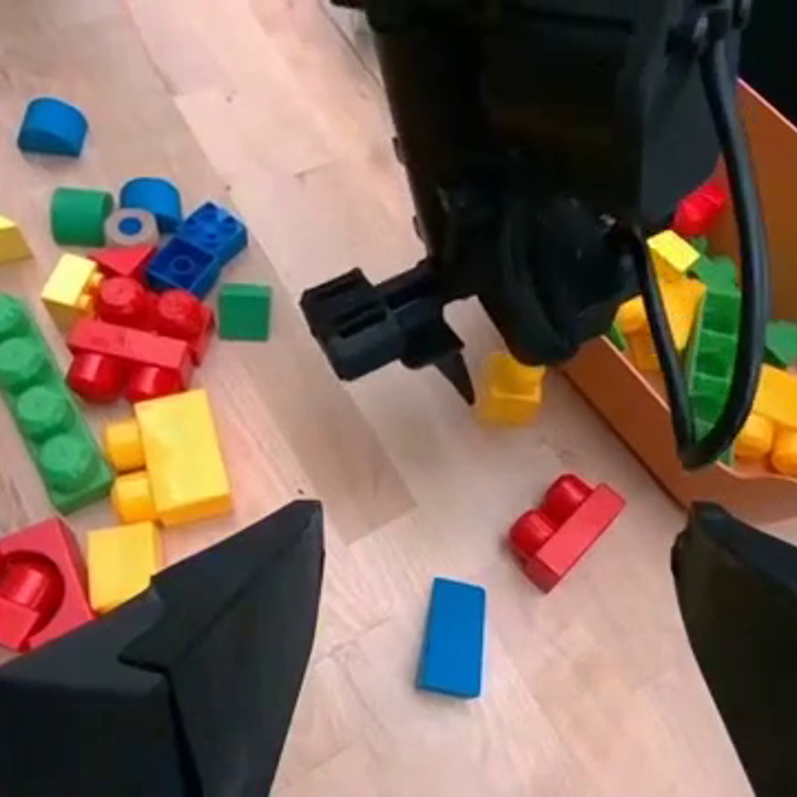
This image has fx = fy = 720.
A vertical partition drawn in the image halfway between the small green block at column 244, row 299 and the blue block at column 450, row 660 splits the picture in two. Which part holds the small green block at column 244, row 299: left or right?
left
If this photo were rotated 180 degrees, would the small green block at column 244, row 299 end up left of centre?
no
